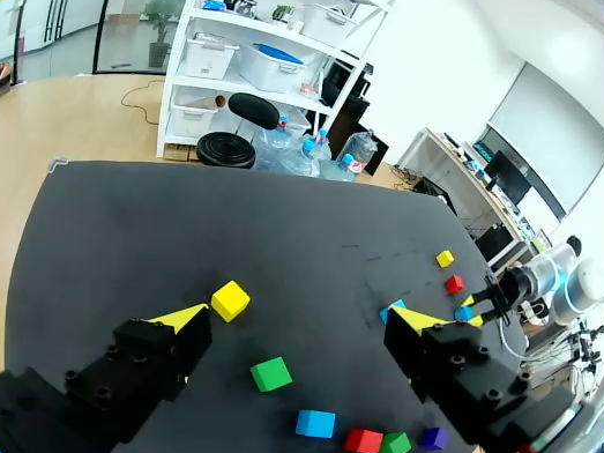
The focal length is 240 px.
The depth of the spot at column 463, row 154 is 92.8 inches.
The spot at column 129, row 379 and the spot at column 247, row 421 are 8.5 inches apart.
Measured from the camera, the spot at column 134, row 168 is 13.0 inches away.
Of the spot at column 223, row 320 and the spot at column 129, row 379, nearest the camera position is the spot at column 129, row 379.
